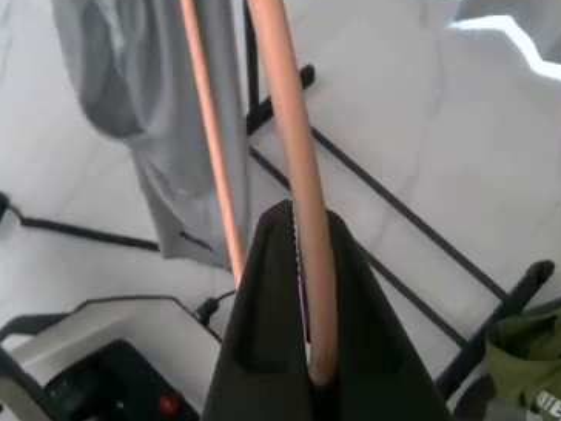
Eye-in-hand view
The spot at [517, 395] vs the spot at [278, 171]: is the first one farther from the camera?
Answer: Nope
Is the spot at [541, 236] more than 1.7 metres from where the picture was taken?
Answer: Nope
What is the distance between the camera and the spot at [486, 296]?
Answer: Roughly 1.092 metres
